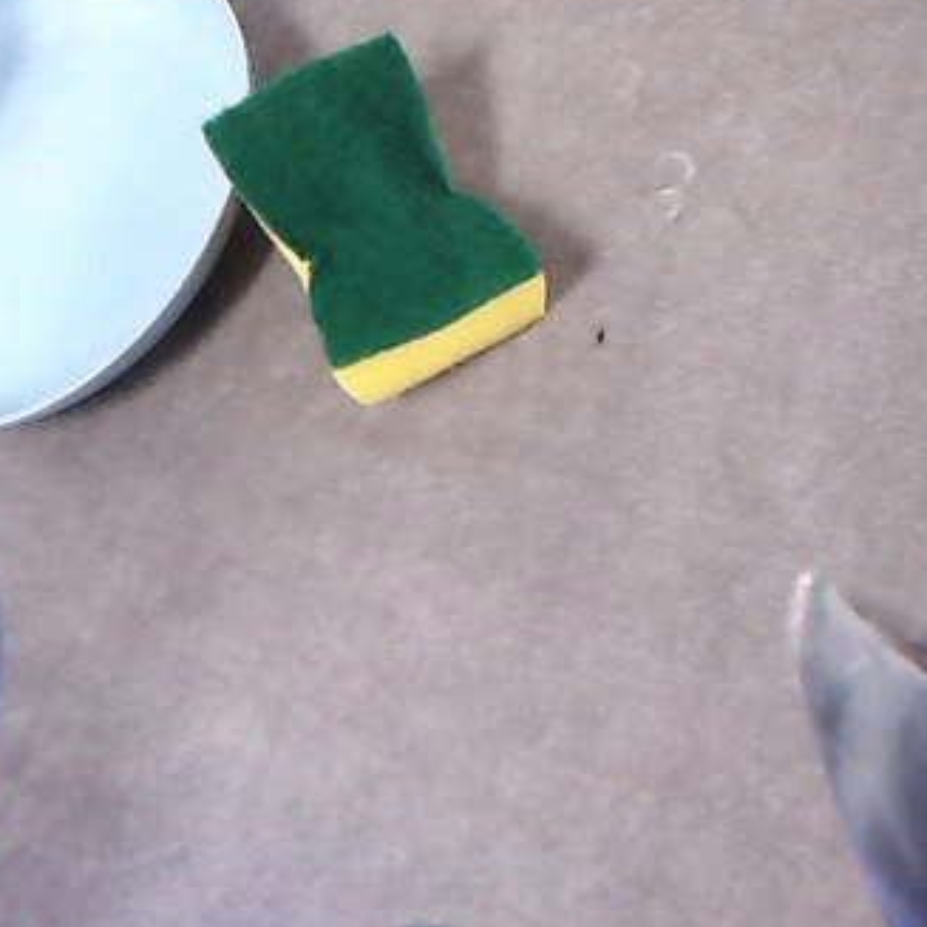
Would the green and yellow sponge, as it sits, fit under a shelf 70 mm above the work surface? yes
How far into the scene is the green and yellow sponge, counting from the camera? 368 mm
